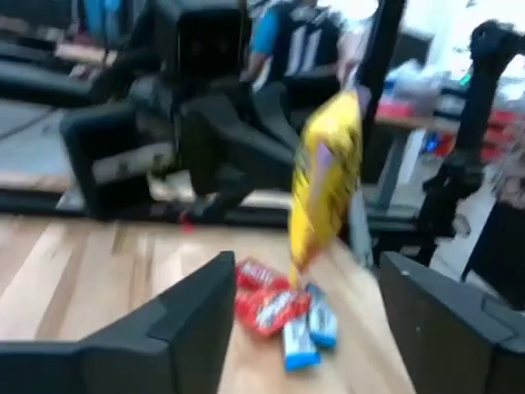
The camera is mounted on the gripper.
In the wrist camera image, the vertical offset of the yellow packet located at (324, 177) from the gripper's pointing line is 1.8 cm up.
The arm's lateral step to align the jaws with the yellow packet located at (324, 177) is 0.8 cm right.
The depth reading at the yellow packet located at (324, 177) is 13.5 cm.
